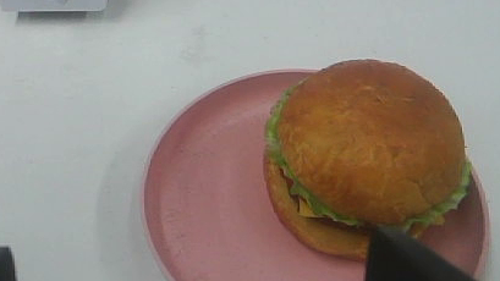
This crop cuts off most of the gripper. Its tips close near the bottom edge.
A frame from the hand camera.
Compared with the jaws, the round pink plate at (207, 219) is off to the right.
Ignoring sideways offset, the round pink plate at (207, 219) is ahead of the fingertips along the gripper's pointing direction by 25.6 centimeters.
